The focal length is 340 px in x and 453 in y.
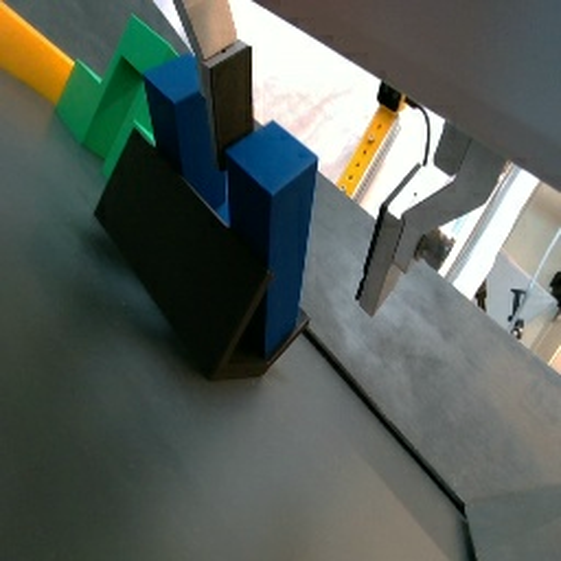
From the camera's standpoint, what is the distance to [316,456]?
18.8 cm

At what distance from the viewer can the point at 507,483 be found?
0.325 metres

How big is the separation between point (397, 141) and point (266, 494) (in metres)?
0.554

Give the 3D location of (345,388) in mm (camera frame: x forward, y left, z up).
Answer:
(347, -72, -80)

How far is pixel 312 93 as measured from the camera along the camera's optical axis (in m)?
0.658

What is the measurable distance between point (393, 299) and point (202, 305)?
31.7 centimetres

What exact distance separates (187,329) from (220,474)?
0.221ft

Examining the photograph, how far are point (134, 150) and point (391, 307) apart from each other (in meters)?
0.324

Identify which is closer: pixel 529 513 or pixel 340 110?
pixel 529 513

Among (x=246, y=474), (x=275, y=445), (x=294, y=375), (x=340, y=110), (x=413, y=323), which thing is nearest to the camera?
(x=246, y=474)

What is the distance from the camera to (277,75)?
67.7 centimetres

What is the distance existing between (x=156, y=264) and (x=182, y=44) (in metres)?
0.571

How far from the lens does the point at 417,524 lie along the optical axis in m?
0.217

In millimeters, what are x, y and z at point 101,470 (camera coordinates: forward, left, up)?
(90, 45, -37)

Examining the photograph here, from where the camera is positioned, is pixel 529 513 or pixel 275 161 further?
pixel 529 513

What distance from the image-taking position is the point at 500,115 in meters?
0.062

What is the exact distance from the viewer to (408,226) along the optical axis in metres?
0.101

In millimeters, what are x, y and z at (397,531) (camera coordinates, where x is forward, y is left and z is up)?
(190, -69, -104)

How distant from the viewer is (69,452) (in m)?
0.087

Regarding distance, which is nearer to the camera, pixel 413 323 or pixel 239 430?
pixel 239 430

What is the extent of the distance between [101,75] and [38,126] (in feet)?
0.788

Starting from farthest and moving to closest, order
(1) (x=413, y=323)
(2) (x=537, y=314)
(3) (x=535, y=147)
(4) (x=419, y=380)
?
(2) (x=537, y=314) → (1) (x=413, y=323) → (4) (x=419, y=380) → (3) (x=535, y=147)

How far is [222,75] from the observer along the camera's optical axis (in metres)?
0.136
